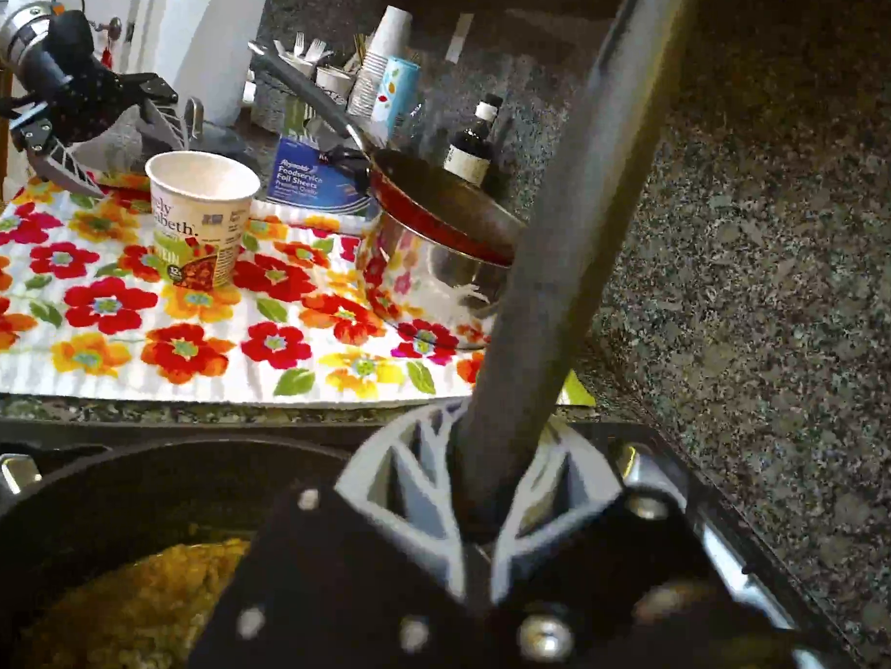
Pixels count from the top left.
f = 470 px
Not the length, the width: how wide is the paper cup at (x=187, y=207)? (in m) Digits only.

0.071

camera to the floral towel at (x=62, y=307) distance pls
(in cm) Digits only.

30.1

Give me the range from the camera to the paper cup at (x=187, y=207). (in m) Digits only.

0.342

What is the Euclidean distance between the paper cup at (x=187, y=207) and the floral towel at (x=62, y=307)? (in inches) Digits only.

4.6

